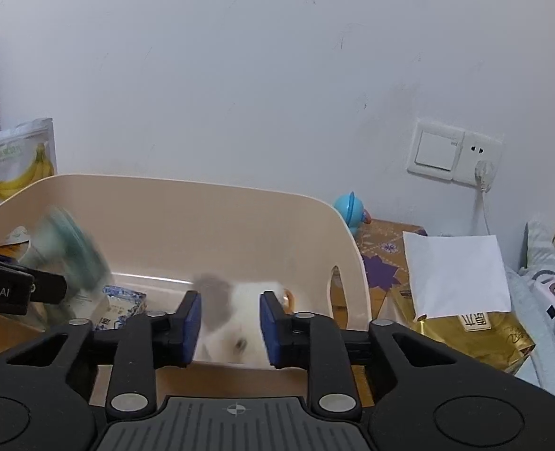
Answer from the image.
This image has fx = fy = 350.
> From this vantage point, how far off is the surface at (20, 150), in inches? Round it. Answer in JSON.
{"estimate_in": 14}
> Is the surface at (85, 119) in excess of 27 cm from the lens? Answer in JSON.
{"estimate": true}
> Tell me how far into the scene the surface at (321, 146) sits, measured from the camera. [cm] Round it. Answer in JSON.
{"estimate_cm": 54}
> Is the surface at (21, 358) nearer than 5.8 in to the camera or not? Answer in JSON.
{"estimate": true}
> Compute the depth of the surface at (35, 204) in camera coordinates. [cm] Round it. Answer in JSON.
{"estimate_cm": 29}
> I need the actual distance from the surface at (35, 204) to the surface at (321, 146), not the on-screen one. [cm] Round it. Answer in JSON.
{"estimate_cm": 41}
